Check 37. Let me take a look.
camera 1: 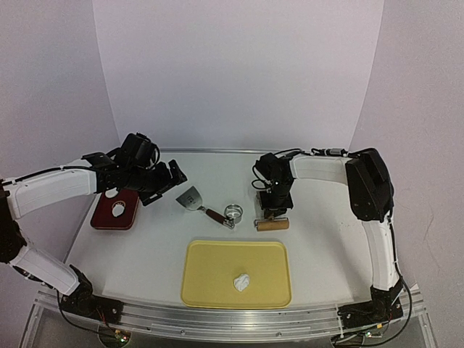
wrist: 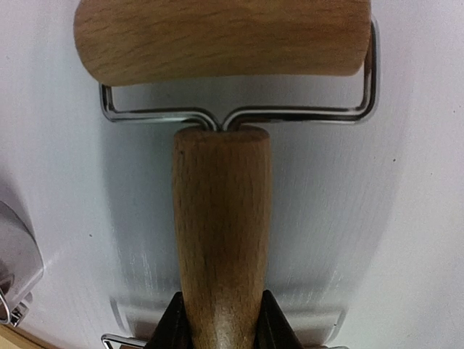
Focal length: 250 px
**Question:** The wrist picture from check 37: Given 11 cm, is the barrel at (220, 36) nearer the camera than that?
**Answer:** Yes.

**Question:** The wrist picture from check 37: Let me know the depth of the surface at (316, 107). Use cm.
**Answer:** ~7.3 cm.

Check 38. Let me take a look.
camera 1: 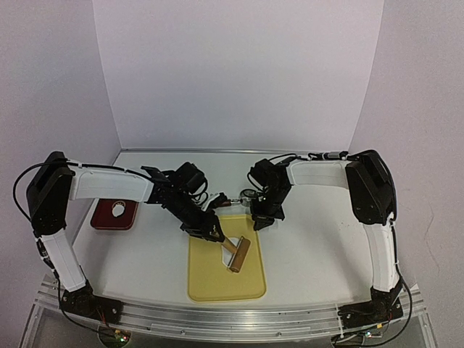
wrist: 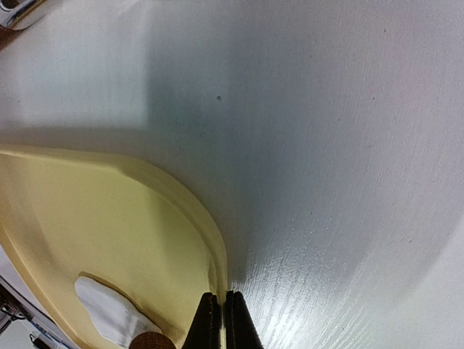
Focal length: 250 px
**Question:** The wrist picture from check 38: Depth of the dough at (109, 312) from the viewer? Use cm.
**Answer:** ~14.2 cm.

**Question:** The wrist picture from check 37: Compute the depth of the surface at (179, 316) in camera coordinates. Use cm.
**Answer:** ~7.6 cm.

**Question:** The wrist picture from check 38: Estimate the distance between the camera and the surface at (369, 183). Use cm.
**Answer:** ~6.4 cm.

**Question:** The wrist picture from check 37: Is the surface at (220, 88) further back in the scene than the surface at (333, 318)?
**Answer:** No.

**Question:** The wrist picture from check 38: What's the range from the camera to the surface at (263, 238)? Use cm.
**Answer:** ~8.3 cm.

